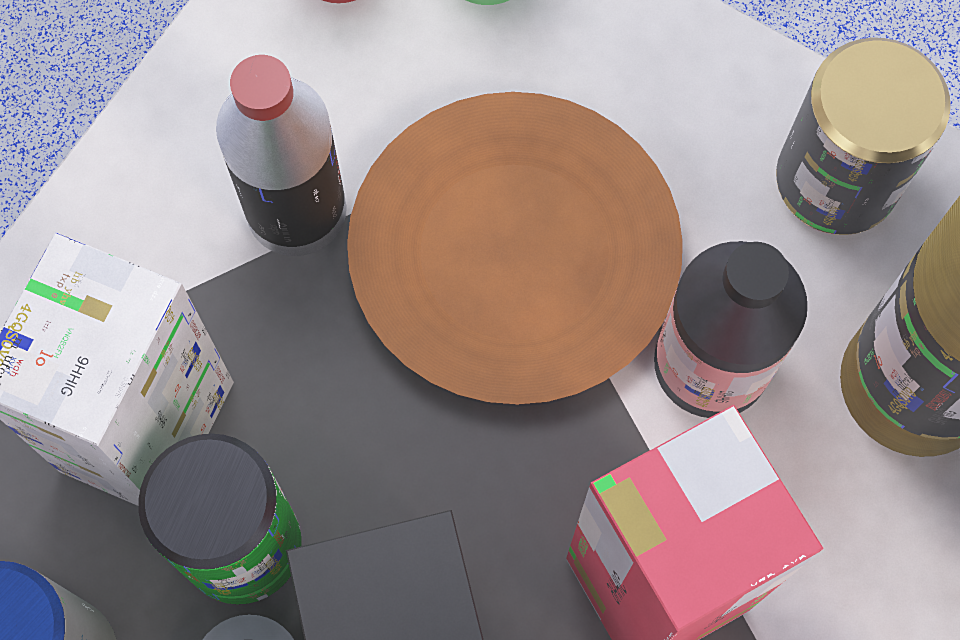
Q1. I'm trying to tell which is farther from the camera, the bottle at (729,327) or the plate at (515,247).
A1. It would be the plate.

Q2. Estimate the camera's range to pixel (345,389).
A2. About 87.7 cm from the camera.

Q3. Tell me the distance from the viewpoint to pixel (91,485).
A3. The depth is 85.6 cm.

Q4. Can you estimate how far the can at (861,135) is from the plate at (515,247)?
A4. 20.9 cm or so.

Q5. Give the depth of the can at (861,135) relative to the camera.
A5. The depth is 80.8 cm.

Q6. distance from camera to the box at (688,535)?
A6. That's 65.7 cm.

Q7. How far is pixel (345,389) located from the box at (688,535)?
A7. 28.0 cm or so.

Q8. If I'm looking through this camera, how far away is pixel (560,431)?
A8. Its depth is about 87.0 cm.

